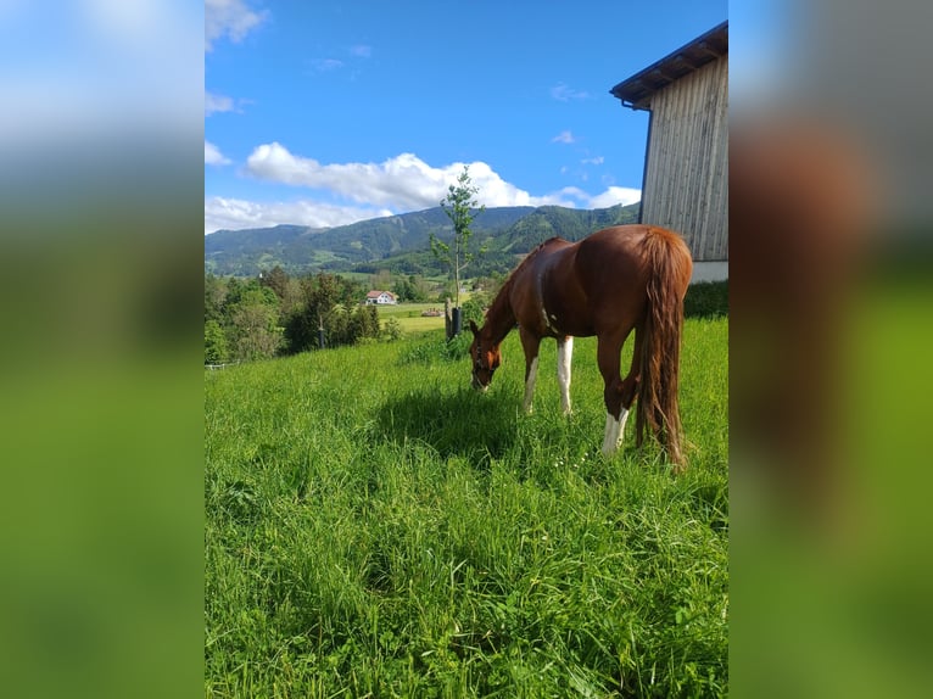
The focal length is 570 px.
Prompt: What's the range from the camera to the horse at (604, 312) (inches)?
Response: 145 in

